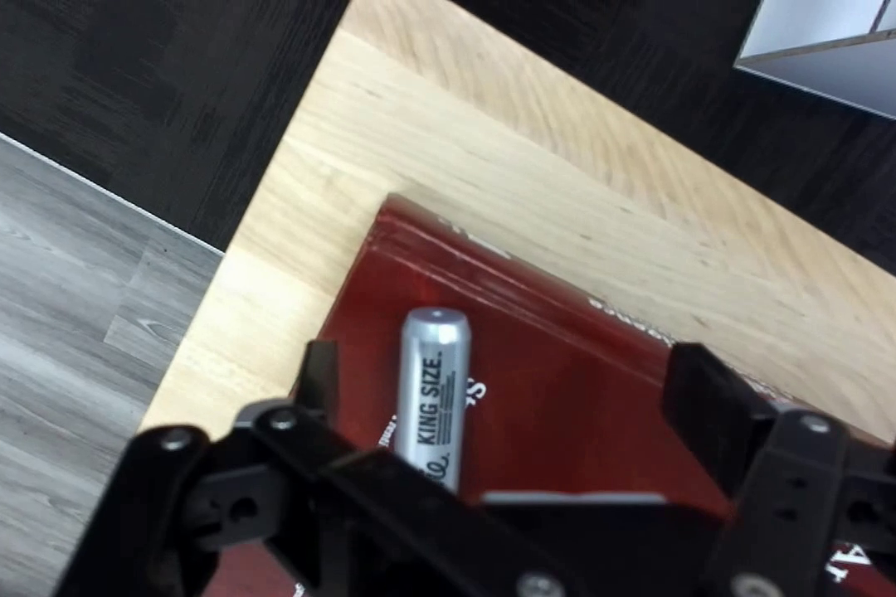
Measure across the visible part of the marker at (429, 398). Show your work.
Physical size ≈ 2.1 cm
Endpoints: (397, 396), (466, 401)
Size in the image = √((466 − 397)² + (401 − 396)²) = 69 px
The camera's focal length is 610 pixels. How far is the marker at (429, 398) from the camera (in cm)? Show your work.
Distance = focal length × physical size ÷ size in the image = 610 × 2.1 ÷ 69 = 18.6 cm
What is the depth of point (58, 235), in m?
1.133
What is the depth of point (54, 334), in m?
1.188
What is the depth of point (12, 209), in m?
1.119
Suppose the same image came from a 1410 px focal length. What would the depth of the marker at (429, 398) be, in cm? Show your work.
Distance = focal length × physical size ÷ size in the image = 1410 × 2.1 ÷ 69 = 42.9 cm
